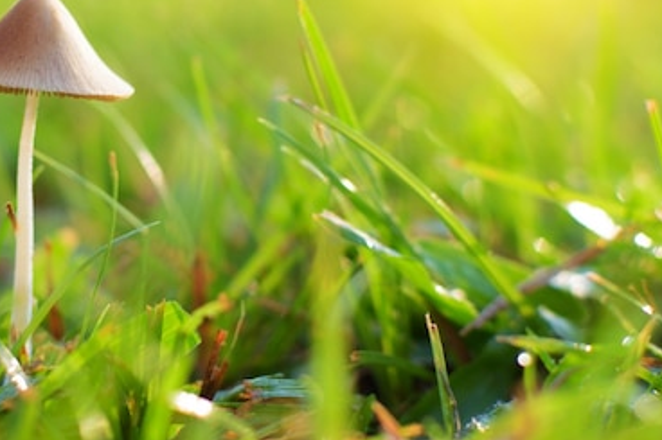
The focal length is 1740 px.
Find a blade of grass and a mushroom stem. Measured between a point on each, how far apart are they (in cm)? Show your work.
Blade of grass: pixel (429, 200), depth ≈ 24.0 cm
Mushroom stem: pixel (24, 225), depth ≈ 22.7 cm
Difference across the image ≈ 5.5 cm
Depth difference = 24.0 − 22.7 = 1.3 cm
Distance = √(difference across the image² + depth difference²) = √(5.5² + 1.3²) = 5.7 cm
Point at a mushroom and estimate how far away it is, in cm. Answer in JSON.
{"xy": [31, 72], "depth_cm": 21.9}
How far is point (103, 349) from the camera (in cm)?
21.8
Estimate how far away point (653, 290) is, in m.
0.26
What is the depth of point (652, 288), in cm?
26.4
